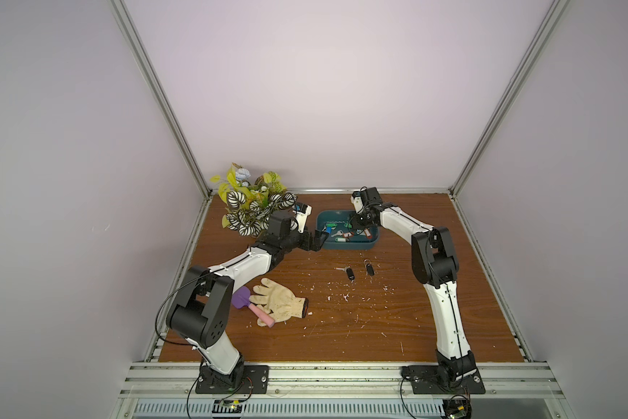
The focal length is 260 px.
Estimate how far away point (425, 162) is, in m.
1.15
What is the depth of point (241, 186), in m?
0.96
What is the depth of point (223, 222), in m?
0.88
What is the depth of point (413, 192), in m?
1.27
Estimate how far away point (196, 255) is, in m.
1.05
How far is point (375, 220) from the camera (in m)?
0.84
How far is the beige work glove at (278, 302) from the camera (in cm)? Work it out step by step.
Edge pixels: (271, 316), (286, 289)
Real size ~ 10.0 cm
Apparent size = sqrt((286 - 271)**2 + (316 - 289)**2) = 31 px
Distance from the camera = focal length * real size / apparent size = 260 * 10.0 / 31 = 83.9 cm
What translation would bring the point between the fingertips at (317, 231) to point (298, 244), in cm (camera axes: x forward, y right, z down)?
-10.3, -5.9, 3.2
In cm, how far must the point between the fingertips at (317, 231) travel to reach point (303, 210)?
13.0
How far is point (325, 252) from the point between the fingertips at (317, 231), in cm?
14.6
